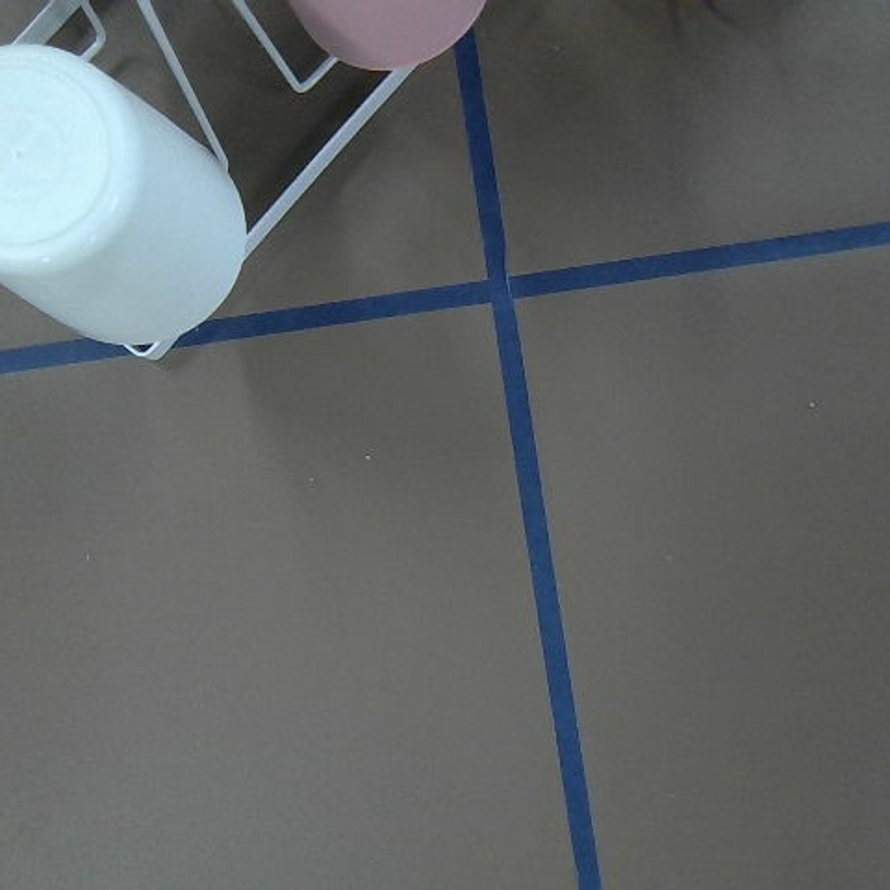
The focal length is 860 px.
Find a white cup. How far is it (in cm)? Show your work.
Pixel: (50, 175)
Endpoints: (11, 288), (142, 102)
Span in the image = √((142 − 11)² + (288 − 102)²) = 228 px
Physical span ≈ 5.9 cm
Depth = focal length × physical span ÷ span in the image = 860 × 5.9 ÷ 228 = 22.3 cm
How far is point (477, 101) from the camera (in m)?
0.369
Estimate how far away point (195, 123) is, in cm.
36.6
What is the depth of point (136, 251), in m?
0.228
